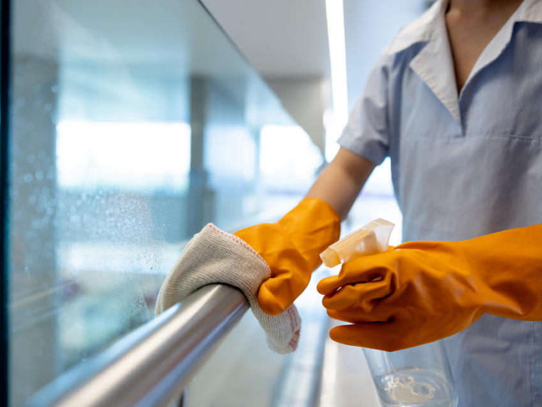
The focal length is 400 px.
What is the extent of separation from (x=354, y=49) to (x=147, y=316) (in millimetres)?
2962

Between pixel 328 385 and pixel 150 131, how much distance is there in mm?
1000

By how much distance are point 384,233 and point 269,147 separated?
1.45 m

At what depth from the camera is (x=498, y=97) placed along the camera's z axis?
0.81 meters

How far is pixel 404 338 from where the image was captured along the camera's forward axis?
0.48m

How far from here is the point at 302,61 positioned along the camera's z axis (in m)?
2.63

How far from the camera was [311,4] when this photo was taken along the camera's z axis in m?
1.71

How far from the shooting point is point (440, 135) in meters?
0.89

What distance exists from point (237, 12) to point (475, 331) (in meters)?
1.30

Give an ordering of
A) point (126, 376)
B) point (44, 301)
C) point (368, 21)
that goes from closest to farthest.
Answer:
point (126, 376) < point (44, 301) < point (368, 21)

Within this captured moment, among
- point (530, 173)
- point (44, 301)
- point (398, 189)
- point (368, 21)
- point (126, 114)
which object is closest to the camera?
point (44, 301)

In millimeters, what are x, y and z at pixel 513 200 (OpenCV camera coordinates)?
(484, -6, 811)

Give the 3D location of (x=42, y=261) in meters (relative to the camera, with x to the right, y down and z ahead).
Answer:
(-0.23, 0.06, 0.41)

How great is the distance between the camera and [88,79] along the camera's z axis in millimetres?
516

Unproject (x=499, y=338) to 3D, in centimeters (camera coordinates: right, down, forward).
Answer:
(46, 27, 81)

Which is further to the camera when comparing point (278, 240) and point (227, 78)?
point (227, 78)

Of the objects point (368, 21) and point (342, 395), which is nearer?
point (342, 395)

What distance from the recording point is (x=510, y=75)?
80 centimetres

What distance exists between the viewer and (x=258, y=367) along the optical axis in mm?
1257

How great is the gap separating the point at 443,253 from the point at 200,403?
643 mm

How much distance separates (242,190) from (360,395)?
2.71ft

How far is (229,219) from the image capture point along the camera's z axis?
135 centimetres

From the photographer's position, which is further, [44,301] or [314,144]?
[314,144]
